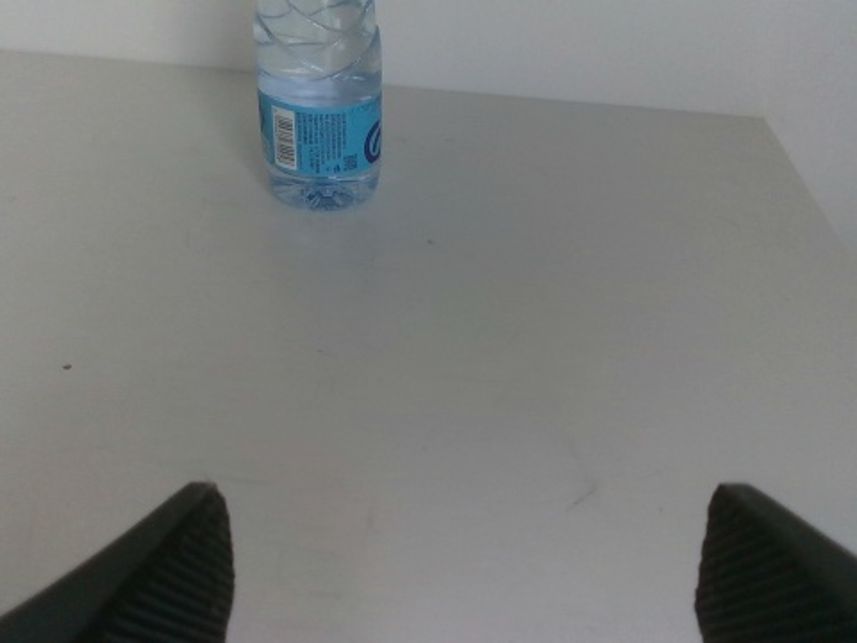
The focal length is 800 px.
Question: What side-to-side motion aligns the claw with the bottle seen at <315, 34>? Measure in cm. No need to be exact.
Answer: Left: 6cm.

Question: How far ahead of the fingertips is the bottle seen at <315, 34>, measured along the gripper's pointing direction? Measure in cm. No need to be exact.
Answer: 33cm.

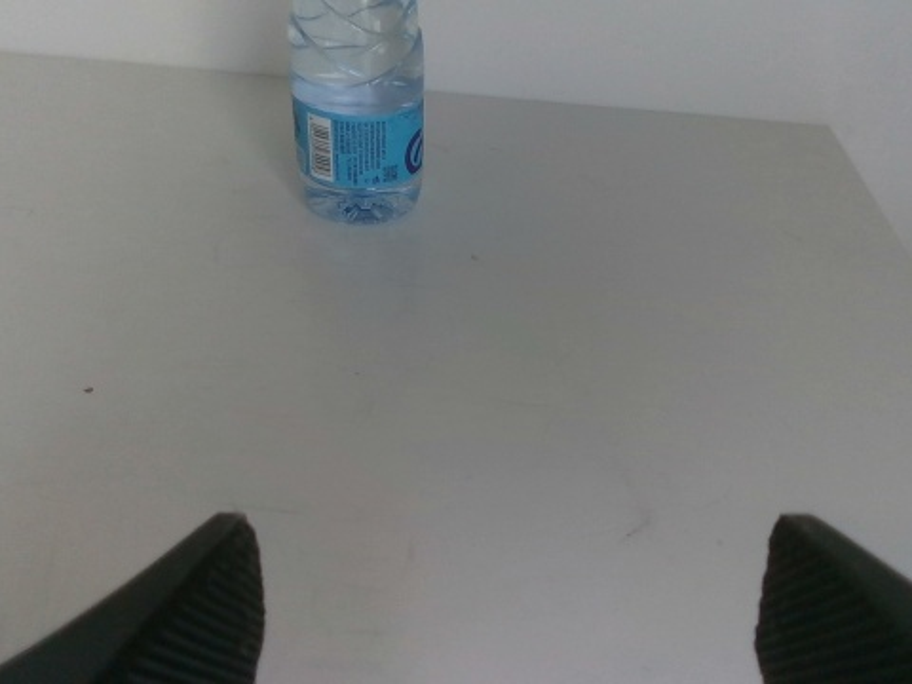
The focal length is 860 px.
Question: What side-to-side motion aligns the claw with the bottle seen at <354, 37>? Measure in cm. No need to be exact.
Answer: Left: 6cm.

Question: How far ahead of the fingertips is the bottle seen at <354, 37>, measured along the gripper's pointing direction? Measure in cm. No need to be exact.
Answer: 33cm.

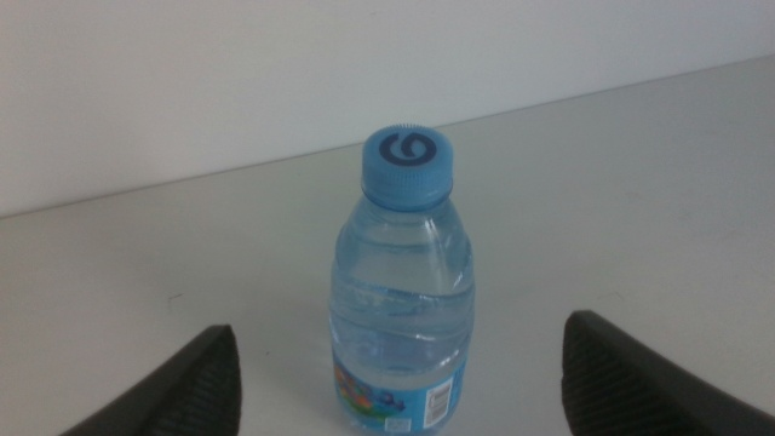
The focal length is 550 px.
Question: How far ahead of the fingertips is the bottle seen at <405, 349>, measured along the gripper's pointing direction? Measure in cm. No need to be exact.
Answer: 10cm.

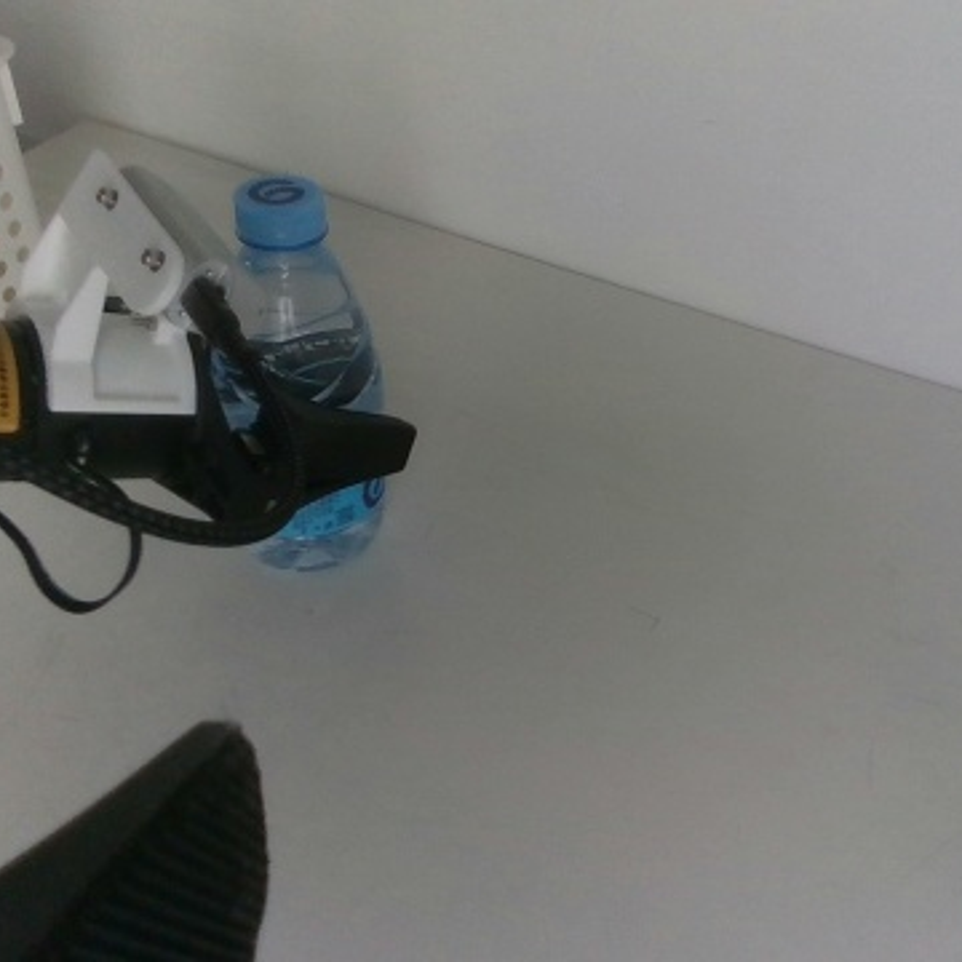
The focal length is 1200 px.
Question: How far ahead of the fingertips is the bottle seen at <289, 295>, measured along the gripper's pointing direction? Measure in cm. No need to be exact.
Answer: 35cm.

